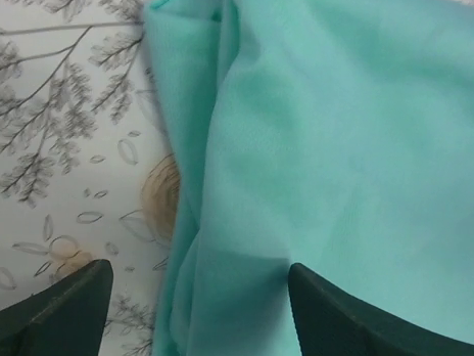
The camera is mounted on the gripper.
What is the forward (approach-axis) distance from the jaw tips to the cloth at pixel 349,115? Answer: Close to 46 millimeters.
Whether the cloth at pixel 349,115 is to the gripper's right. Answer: yes
